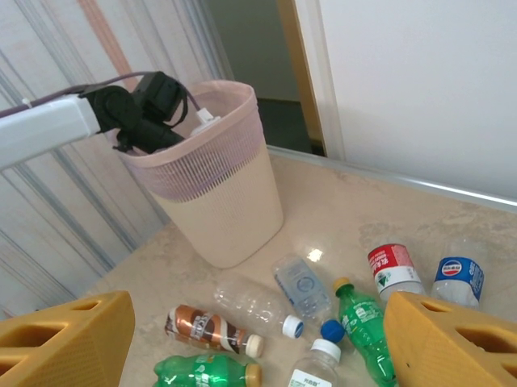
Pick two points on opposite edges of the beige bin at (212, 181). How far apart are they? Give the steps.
True size: about 22.1 cm
Opposite edges: (167, 214), (262, 136)
Size in the image = sqrt((262 - 167)^2 + (214 - 136)^2) = 123 px
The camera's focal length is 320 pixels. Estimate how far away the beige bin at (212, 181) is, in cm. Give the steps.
Depth = focal length * true size / size in the image = 320 * 22.1 / 123 = 57.5 cm
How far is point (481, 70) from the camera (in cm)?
54.2
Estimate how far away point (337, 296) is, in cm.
50.2
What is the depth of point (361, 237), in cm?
61.4
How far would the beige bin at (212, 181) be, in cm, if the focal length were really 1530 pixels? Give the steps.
Depth = focal length * true size / size in the image = 1530 * 22.1 / 123 = 274.9 cm
